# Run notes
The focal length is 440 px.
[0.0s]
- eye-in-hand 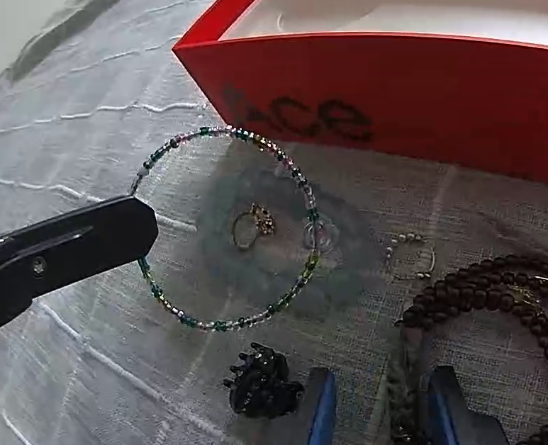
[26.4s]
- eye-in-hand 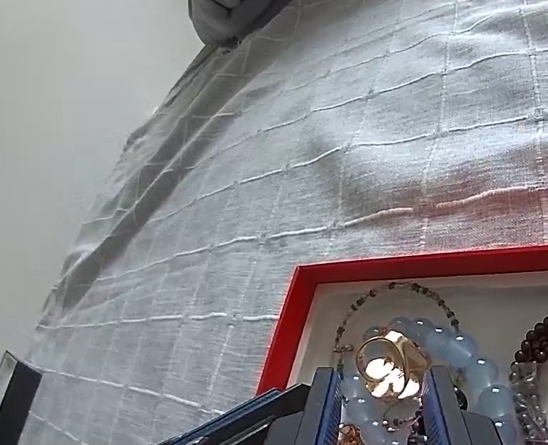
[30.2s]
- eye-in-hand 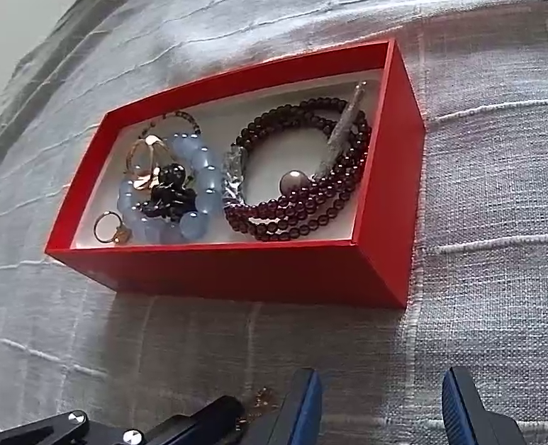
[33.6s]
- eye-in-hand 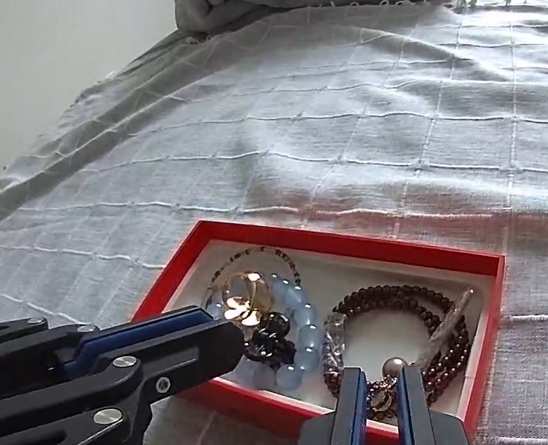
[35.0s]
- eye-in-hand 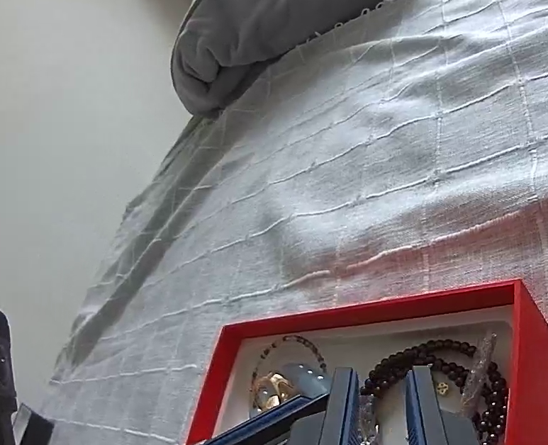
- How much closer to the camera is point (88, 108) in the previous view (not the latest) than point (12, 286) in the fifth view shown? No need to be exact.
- 474 millimeters
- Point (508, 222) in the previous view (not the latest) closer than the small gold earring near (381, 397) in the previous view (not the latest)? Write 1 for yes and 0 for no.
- 0
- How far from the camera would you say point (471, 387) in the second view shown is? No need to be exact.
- About 124 millimeters
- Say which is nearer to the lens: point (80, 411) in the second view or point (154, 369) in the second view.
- Point (154, 369) in the second view
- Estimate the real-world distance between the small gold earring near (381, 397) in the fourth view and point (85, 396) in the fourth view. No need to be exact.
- About 117 millimeters
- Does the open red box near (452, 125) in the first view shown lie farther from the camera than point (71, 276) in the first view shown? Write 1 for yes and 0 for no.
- 1
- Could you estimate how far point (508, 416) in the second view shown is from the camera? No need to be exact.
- About 114 millimeters
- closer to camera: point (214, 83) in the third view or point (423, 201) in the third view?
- Point (423, 201) in the third view
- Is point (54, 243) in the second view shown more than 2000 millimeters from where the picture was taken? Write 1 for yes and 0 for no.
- 0
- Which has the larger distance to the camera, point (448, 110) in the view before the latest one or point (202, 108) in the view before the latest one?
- Point (202, 108) in the view before the latest one
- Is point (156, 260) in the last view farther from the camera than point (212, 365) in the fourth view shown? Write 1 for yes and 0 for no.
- 1
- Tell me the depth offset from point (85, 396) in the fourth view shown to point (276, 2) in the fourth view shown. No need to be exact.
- About 647 millimeters
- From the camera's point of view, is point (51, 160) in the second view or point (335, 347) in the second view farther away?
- Point (51, 160) in the second view
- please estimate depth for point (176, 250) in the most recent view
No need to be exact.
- About 582 millimeters
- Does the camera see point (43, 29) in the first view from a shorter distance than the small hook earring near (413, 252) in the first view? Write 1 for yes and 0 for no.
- 0
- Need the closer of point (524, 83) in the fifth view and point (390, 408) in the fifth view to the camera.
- Point (390, 408) in the fifth view
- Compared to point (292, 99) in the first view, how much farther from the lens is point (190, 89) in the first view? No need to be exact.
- About 101 millimeters
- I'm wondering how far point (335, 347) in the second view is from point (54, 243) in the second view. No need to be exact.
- About 1341 millimeters
